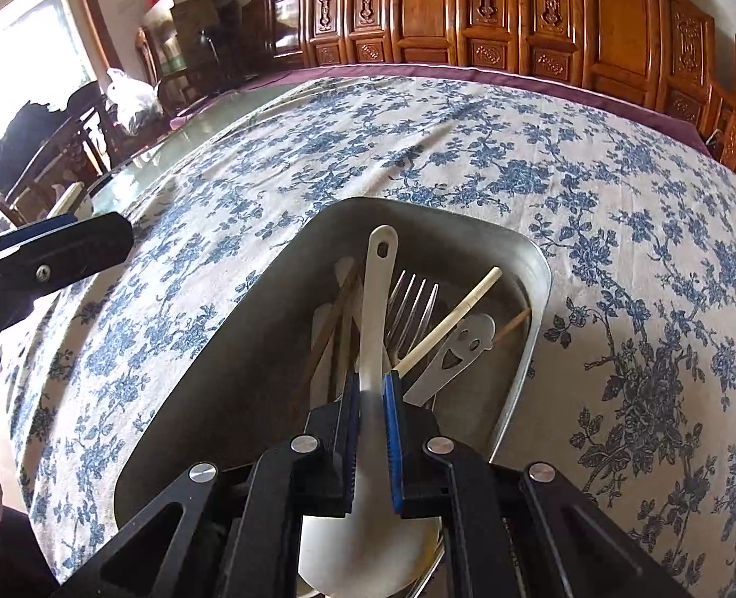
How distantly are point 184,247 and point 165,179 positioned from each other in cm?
22.6

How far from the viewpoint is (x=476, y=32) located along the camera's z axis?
79.9cm

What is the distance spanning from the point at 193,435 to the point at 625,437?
215 millimetres

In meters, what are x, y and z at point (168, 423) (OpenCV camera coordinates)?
(-0.087, 0.055, 0.117)

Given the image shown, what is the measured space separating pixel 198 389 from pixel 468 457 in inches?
4.58

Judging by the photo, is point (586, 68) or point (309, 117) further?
point (586, 68)

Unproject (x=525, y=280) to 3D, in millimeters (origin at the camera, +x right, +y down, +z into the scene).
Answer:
(76, -9, 145)

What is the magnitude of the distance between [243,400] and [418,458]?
11.3cm

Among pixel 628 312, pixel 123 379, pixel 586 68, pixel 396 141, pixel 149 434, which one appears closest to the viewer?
pixel 149 434

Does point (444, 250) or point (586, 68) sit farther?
point (586, 68)

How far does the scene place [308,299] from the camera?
0.18 meters

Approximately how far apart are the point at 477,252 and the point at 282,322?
108 mm

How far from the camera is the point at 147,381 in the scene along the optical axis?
19.1cm

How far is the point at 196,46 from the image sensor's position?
1.12 meters

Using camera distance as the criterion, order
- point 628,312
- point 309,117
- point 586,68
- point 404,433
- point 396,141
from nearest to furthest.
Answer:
1. point 404,433
2. point 628,312
3. point 396,141
4. point 309,117
5. point 586,68

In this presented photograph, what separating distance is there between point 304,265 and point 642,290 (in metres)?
0.22

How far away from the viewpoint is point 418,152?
0.30 m

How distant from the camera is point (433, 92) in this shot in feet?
1.39

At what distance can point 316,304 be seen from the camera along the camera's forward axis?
7.54 inches

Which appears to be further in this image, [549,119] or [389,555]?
[549,119]

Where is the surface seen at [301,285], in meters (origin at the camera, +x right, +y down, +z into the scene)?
(-0.036, -0.007, 0.175)

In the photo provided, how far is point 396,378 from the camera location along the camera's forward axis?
118 mm

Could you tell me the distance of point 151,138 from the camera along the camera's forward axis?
1258mm
